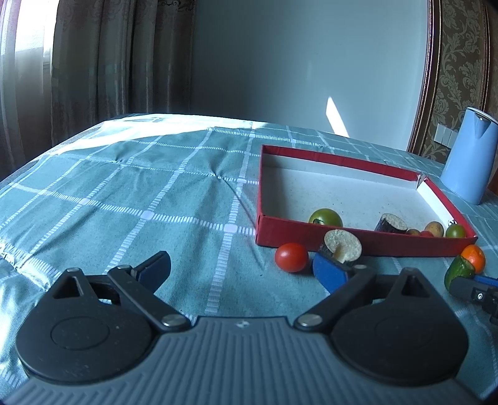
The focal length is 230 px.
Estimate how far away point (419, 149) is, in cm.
82.3
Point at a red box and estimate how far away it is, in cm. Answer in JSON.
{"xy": [299, 182], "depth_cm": 31.8}
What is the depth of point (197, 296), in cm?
15.1
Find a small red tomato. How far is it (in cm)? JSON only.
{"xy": [291, 256], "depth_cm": 17.2}
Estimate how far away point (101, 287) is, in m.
0.079
